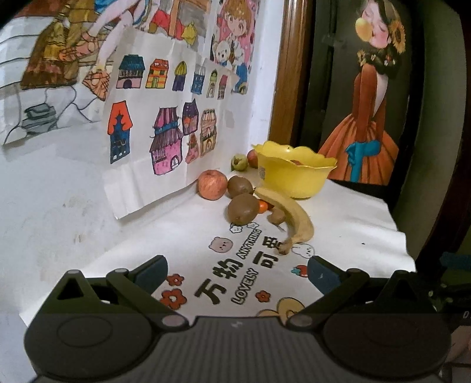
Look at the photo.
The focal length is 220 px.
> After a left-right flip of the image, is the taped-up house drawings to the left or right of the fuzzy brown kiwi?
right
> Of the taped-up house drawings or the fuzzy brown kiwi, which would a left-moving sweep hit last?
the taped-up house drawings
